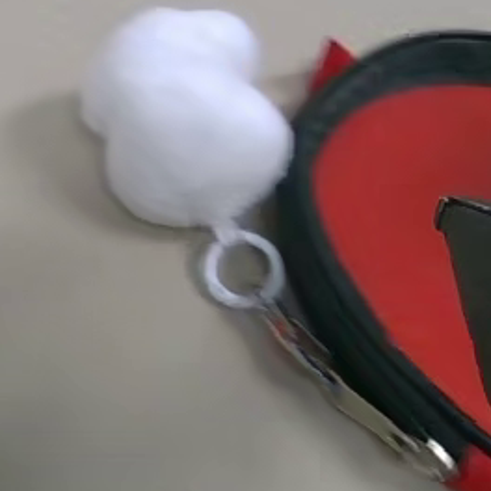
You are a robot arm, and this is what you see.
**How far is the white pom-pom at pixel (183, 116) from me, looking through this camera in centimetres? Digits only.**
19.2

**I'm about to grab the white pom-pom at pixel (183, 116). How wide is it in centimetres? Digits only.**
4.4

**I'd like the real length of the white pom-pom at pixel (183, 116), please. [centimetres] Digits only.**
6.5

